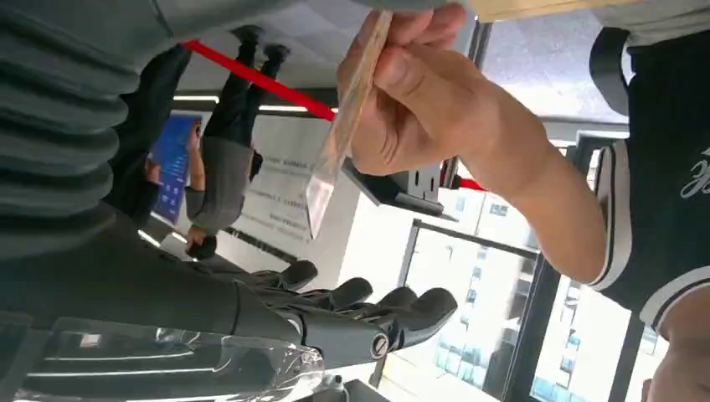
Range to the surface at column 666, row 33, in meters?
The surface at column 666, row 33 sits about 0.620 meters away.
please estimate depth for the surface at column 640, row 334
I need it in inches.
Roughly 100.8 inches from the viewpoint.
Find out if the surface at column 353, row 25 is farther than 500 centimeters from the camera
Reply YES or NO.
NO
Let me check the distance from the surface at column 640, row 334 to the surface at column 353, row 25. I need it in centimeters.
291.2 centimeters
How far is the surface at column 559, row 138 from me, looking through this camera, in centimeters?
Roughly 291.3 centimeters.
